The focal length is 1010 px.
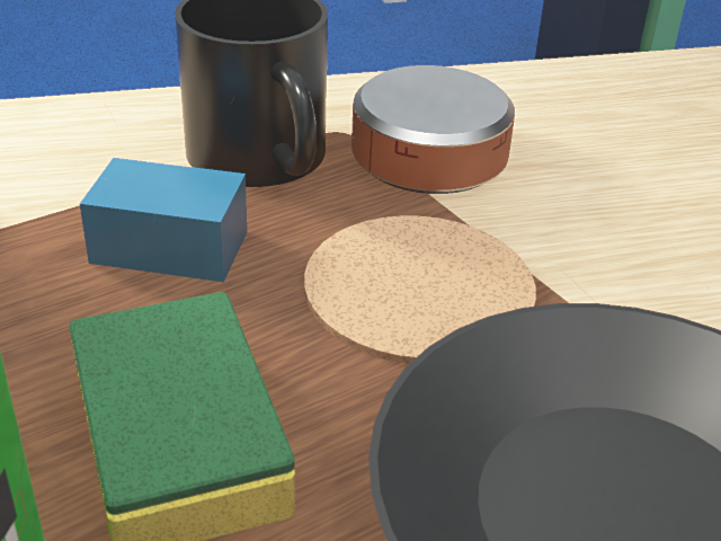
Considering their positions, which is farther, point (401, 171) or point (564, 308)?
point (401, 171)

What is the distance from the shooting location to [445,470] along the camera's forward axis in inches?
14.05

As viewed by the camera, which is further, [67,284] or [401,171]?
[401,171]

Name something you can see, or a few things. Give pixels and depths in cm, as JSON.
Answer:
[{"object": "mug", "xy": [254, 86], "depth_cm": 48.4}, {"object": "can", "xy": [432, 129], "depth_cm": 50.2}, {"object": "coaster", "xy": [411, 283], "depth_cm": 45.2}, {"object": "block", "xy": [165, 219], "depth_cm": 43.8}]

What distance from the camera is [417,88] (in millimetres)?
536

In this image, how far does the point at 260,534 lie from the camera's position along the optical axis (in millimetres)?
343

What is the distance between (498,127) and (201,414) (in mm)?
238

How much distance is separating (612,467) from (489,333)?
0.226 feet

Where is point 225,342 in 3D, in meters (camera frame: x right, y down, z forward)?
(-0.050, 0.027, 0.376)

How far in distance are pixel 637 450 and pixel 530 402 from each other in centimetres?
4.3

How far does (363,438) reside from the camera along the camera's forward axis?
0.380 metres

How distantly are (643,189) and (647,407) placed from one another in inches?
6.79

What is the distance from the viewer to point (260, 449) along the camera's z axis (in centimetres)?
33.4

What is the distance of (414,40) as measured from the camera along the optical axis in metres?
2.345

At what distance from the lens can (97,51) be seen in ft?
7.337

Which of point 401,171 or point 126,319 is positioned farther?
point 401,171

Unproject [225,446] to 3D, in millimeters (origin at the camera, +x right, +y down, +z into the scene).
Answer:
(-45, 58, 334)

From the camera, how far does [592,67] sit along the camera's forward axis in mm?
648
